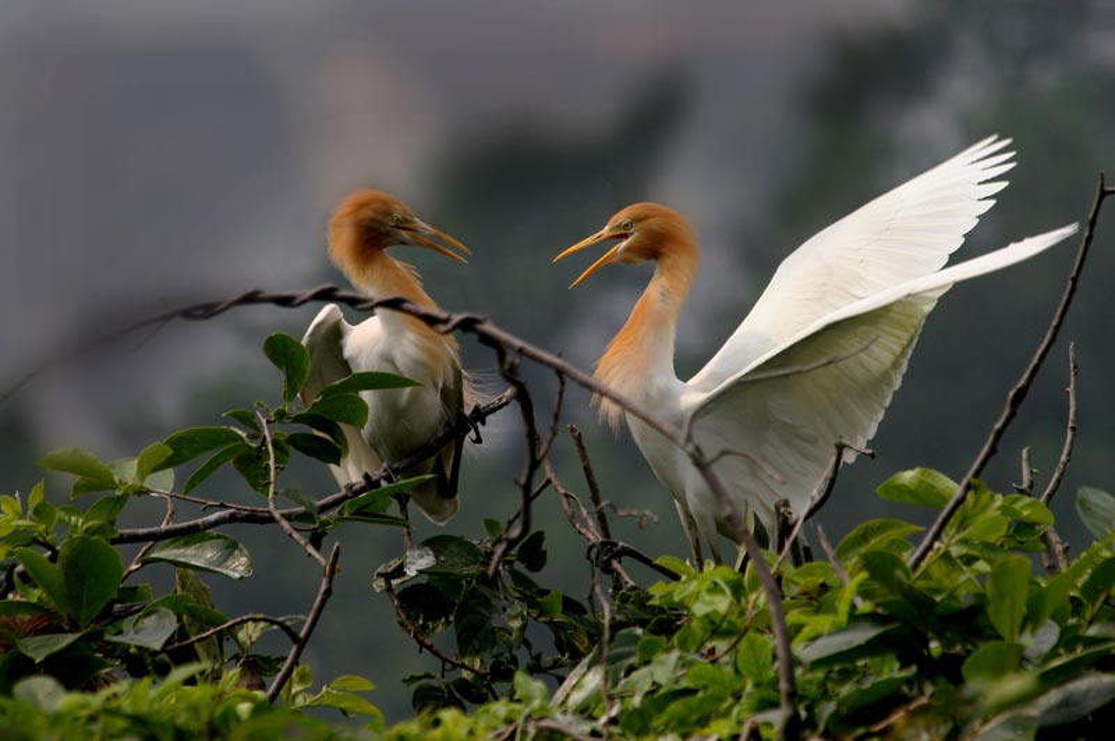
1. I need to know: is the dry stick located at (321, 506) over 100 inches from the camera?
No
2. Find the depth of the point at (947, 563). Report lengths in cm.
The depth is 133.6 centimeters.
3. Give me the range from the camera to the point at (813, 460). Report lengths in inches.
Somewhere near 81.9 inches.
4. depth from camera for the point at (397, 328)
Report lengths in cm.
I'd say 241.0 centimeters.
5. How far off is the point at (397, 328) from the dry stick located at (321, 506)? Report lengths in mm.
Somewhere around 732 millimeters.
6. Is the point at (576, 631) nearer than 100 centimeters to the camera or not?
No
